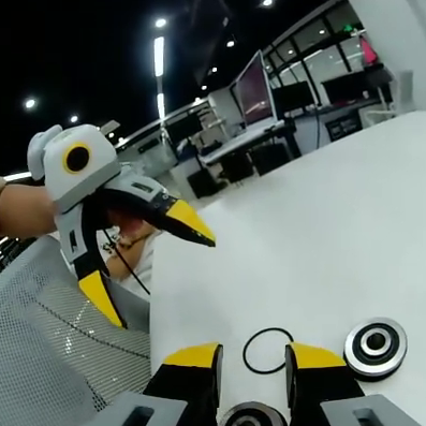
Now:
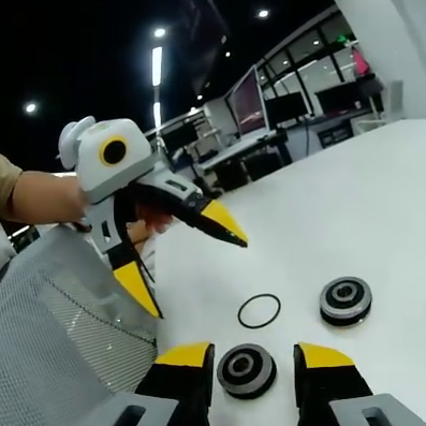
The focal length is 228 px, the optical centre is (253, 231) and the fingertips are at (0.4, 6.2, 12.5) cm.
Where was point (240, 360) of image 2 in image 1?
[245, 423]
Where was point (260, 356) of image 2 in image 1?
[267, 418]
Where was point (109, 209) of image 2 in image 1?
[77, 218]
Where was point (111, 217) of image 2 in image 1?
[78, 225]
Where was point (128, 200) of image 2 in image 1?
[101, 206]
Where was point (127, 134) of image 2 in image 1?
[89, 140]
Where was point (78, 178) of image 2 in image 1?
[46, 188]
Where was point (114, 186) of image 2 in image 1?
[81, 193]
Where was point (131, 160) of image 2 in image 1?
[95, 166]
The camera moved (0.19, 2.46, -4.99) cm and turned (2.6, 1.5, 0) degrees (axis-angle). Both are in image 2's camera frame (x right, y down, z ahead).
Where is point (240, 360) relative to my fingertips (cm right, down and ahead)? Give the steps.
Same point in image 1: (245, 423)
Lens distortion: too large to triangulate
Depth by eye ≈ 14.4 cm
Right of the camera ≈ -0.9 cm
Down from the camera ≈ 9.1 cm
Offset = (right, down, depth) − fingertips = (-0.9, 9.1, 14.4) − (0.4, 6.2, 12.5) = (-1.3, 2.9, 1.9) cm
Between the fingers? no
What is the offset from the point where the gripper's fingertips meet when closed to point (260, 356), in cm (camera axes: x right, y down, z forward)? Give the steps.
Same point in image 1: (267, 418)
Lens distortion: too large to triangulate
Depth by eye ≈ 14.2 cm
Right of the camera ≈ 0.4 cm
Down from the camera ≈ 8.7 cm
Offset = (right, down, depth) − fingertips = (0.4, 8.7, 14.2) − (0.4, 6.2, 12.5) = (0.0, 2.5, 1.7) cm
Between the fingers? no
